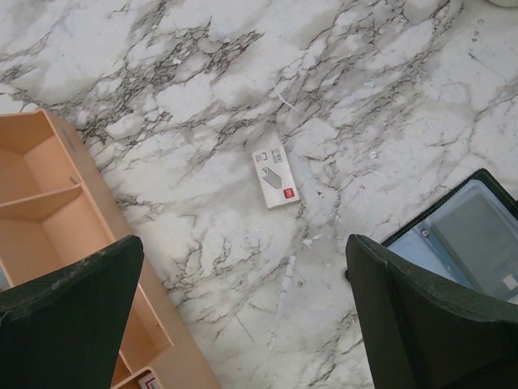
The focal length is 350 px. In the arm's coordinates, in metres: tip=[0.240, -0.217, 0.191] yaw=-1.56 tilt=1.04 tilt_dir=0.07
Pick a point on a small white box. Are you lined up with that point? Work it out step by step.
Small white box: pixel (278, 184)
Spot straight below the gripper: (273, 250)
Gap right in the picture ≈ 0.007 m
Gap up in the picture ≈ 0.057 m
Picture right, in the arm's axes = (cos(yaw), sin(yaw)) = (cos(-1.56), sin(-1.56)) = (0.011, -1.000)
Picture up, in the arm's axes = (-sin(yaw), cos(yaw)) = (1.000, 0.011)
Move = gap right × picture right + gap up × picture up = 0.007 × (0.011, -1.000) + 0.057 × (1.000, 0.011) = (0.057, -0.006) m
New position = tip + move = (0.240, -0.217) + (0.057, -0.006) = (0.297, -0.223) m
Length of the move = √(0.057² + (-0.006)²) = 0.057 m
Lined up (within 0.02 m)? 0.057 ≥ 0.02, so no
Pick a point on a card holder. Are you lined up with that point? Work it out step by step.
Card holder: pixel (475, 239)
Spot straight below the gripper: (273, 250)
Gap right in the picture ≈ 0.173 m
Gap up in the picture ≈ 0.007 m
Picture right, in the arm's axes = (cos(yaw), sin(yaw)) = (cos(-1.56), sin(-1.56)) = (0.011, -1.000)
Picture up, in the arm's axes = (-sin(yaw), cos(yaw)) = (1.000, 0.011)
Move = gap right × picture right + gap up × picture up = 0.173 × (0.011, -1.000) + 0.007 × (1.000, 0.011) = (0.009, -0.173) m
New position = tip + move = (0.240, -0.217) + (0.009, -0.173) = (0.249, -0.390) m
Length of the move = √(0.009² + (-0.173)²) = 0.173 m
Lined up (within 0.02 m)? 0.173 ≥ 0.02, so no
